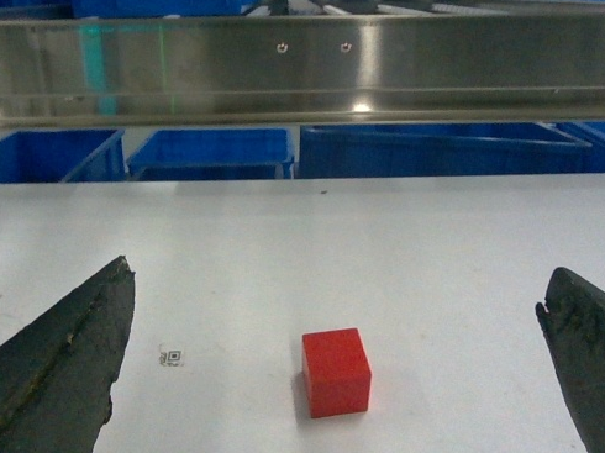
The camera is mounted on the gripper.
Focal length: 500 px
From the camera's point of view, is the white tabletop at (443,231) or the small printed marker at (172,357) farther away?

the white tabletop

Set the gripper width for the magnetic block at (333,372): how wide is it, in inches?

1.5 inches

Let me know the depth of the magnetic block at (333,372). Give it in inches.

11.1 inches

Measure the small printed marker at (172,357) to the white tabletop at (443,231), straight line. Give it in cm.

26.5 centimetres

